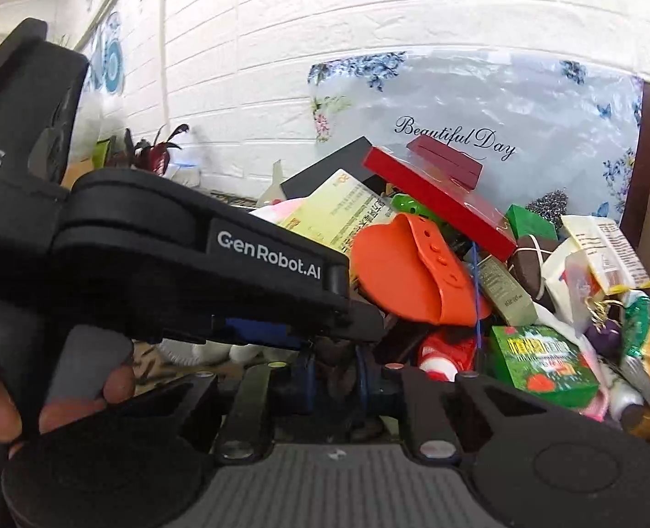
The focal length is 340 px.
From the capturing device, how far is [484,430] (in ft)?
0.201

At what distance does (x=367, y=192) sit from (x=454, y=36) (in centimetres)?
28.4

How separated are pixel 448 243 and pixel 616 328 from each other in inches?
5.71

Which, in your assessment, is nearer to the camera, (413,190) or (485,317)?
(485,317)

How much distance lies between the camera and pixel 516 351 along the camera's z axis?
17.5cm

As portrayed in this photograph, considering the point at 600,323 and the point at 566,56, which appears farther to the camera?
the point at 566,56

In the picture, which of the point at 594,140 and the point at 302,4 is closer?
the point at 594,140

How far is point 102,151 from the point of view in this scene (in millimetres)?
997

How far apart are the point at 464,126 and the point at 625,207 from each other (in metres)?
0.227

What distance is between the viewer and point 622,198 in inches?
10.78

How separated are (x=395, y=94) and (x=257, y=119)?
0.303 m

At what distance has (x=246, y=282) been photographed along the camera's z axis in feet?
0.223

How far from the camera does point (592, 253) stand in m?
0.197

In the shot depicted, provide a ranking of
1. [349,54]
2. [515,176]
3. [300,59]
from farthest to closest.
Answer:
[300,59] → [349,54] → [515,176]

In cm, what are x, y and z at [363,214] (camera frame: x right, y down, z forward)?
(3.0, -3.9, 26.5)

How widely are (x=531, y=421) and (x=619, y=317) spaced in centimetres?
18.8

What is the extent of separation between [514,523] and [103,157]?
1322 millimetres

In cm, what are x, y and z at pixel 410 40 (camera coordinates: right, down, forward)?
(11.6, -31.3, 39.2)

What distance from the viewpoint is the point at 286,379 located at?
0.094m

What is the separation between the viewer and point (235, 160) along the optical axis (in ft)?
2.291

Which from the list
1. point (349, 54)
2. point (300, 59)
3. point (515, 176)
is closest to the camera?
point (515, 176)

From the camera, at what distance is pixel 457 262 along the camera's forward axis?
8.99 inches

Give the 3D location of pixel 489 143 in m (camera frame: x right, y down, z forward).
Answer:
(0.200, -0.149, 0.366)
